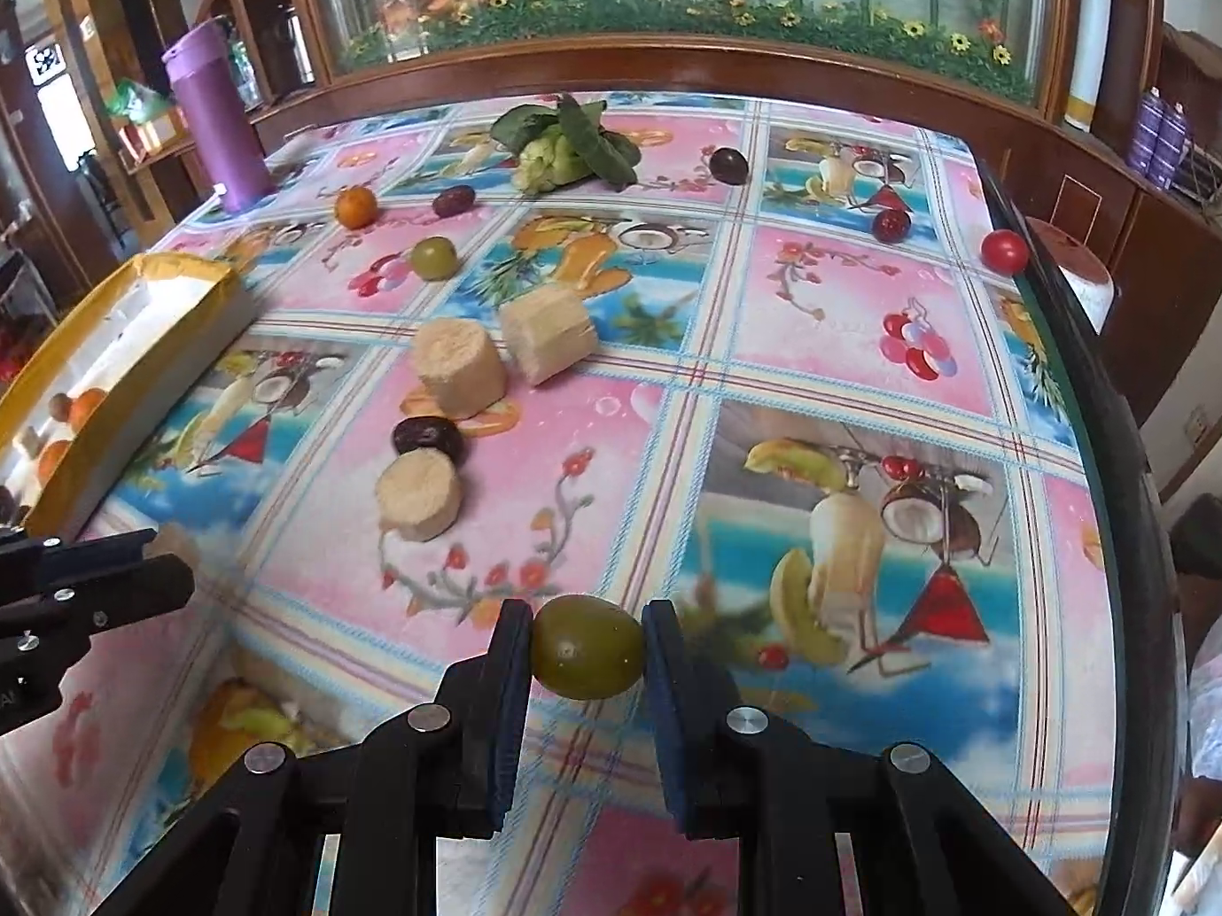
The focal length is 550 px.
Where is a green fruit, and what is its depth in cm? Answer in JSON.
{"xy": [587, 644], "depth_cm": 11.0}
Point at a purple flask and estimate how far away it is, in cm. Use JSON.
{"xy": [242, 181], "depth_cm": 42.7}
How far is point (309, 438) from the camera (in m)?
0.217
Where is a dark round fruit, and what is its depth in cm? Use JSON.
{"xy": [434, 432], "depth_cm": 18.8}
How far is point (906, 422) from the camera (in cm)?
18.9
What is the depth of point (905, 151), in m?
0.310
